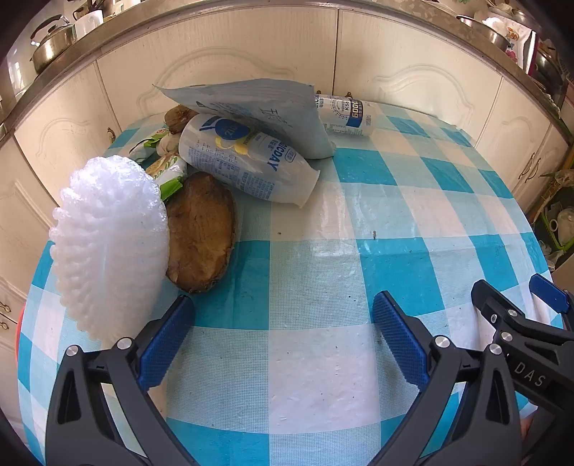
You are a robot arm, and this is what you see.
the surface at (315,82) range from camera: 0.29 m
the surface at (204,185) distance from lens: 0.13 m
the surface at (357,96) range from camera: 0.31 m
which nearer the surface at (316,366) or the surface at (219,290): the surface at (316,366)
